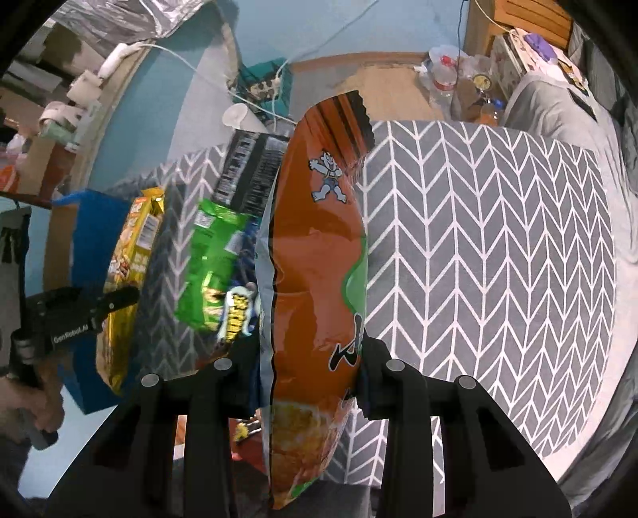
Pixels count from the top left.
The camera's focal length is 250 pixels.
**Question:** More than 0.1 m between the camera and point (299, 270)?
**Answer:** nope

**Question:** Of the two, point (375, 217) and point (392, 58), which one is farther back?
**Answer:** point (392, 58)

**Question:** Find the real distance, not the image one, between point (299, 270) and point (133, 84). Round it.
**Answer:** 0.86 m

**Question:** Depth-wise, point (338, 369) or point (133, 84): which comes first?
**Answer:** point (338, 369)

